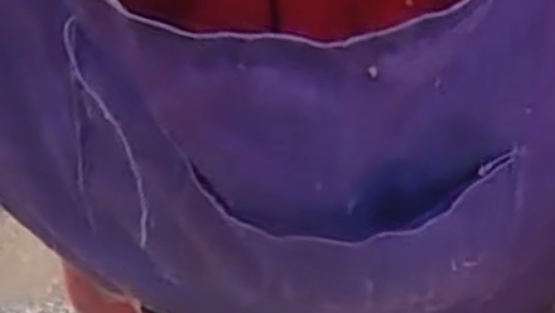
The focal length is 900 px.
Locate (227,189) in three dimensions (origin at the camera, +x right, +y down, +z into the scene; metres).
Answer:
(-0.012, 0.008, 0.213)

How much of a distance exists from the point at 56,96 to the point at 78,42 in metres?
0.031

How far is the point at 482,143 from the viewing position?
21.5 centimetres

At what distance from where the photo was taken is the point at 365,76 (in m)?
0.179

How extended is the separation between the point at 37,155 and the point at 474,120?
14.2 cm

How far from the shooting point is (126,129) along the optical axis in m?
0.244

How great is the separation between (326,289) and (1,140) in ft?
0.381

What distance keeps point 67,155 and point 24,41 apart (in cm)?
4.1

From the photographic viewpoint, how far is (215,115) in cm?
19.3

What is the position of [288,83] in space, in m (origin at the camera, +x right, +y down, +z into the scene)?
(0.002, -0.015, 0.183)

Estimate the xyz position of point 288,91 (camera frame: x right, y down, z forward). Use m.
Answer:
(0.002, -0.013, 0.185)

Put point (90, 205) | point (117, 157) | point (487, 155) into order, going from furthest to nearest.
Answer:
point (90, 205), point (117, 157), point (487, 155)

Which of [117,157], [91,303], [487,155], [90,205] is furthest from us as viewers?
[91,303]

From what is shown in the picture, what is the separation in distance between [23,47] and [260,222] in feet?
0.288

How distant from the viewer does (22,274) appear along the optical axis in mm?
1447

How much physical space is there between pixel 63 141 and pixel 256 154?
0.092 metres

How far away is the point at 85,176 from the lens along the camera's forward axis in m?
0.277

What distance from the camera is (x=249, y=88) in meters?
0.185

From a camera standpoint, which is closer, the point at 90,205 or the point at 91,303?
the point at 90,205

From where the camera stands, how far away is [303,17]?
0.727 feet

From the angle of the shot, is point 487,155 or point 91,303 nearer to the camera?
point 487,155

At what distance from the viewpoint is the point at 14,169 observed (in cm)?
29.7
